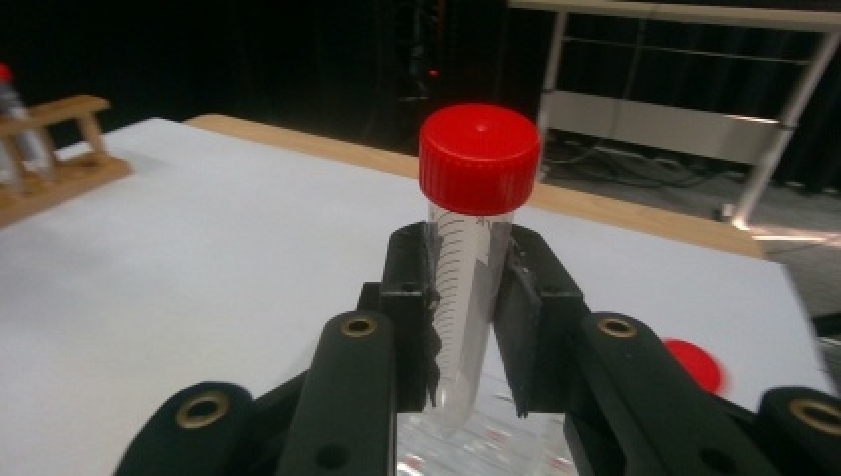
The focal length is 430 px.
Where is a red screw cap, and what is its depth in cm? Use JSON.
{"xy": [479, 159], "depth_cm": 5.9}
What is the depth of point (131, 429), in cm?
23.9
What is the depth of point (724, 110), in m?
1.72
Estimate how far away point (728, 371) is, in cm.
27.8
